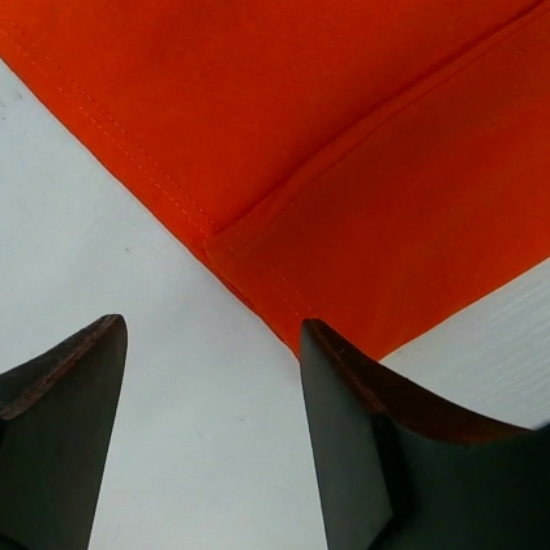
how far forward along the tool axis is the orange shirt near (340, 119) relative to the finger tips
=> 8.2cm
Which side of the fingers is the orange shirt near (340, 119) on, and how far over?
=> Right: 4.6cm
